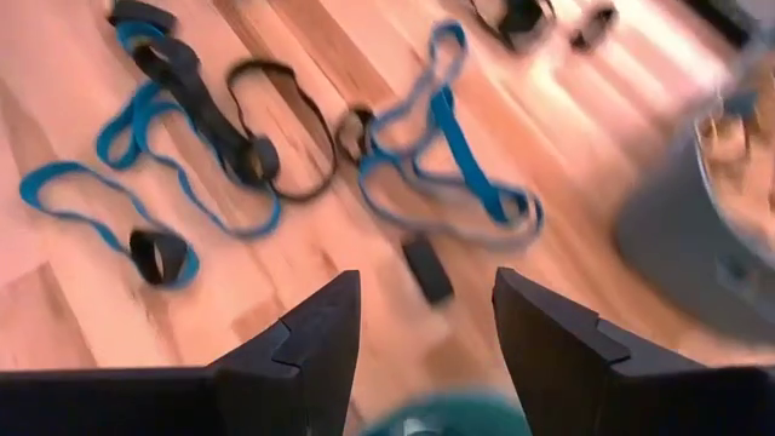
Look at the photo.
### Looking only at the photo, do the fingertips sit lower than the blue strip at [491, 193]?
yes

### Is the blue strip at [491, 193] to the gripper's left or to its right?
right

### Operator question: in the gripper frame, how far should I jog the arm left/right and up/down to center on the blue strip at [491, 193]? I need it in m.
right by 0.066 m, then down by 0.037 m

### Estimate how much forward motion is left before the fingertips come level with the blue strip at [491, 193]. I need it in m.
about 0.207 m

